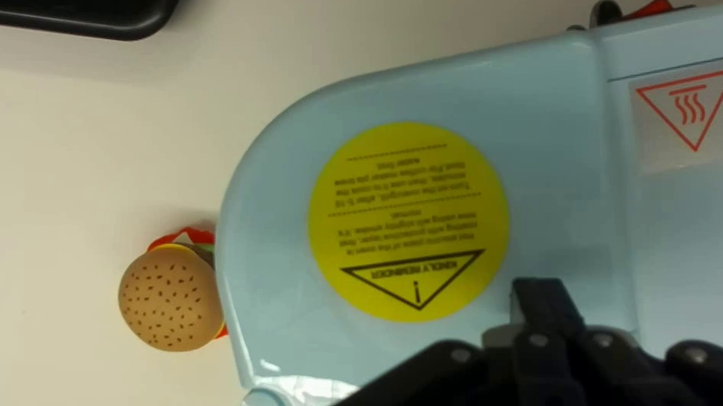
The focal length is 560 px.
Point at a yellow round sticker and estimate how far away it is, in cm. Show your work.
Position in the image: (409, 222)
Edges: (308, 222), (508, 222)
Span in pixels = 508 - 308 = 200 px
True span ≈ 6.5 cm
Distance = focal length × true span / span in pixels = 560 × 6.5 / 200 = 18.2 cm
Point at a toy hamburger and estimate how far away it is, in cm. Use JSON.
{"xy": [168, 286], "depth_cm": 33.9}
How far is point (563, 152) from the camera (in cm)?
17.5
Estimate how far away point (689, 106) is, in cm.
17.6
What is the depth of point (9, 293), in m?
0.404
